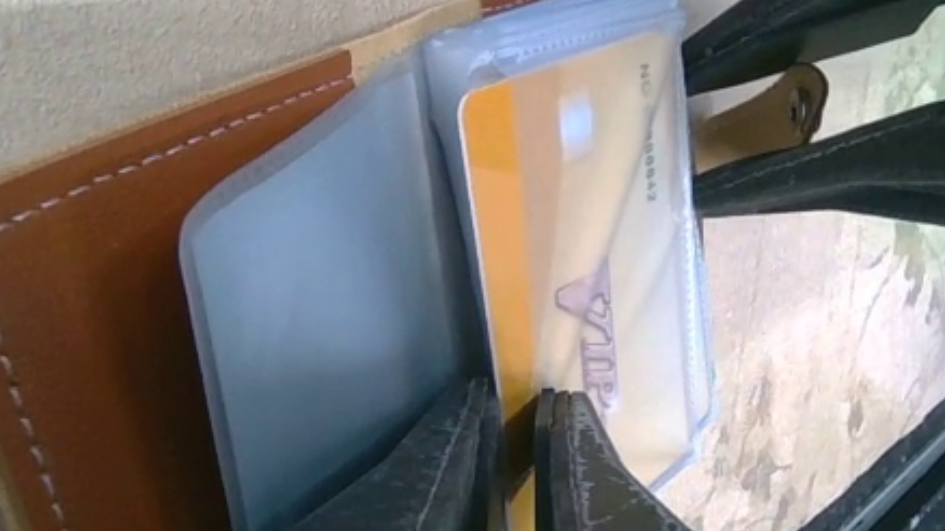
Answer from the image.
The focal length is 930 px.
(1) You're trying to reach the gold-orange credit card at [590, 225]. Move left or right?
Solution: Right
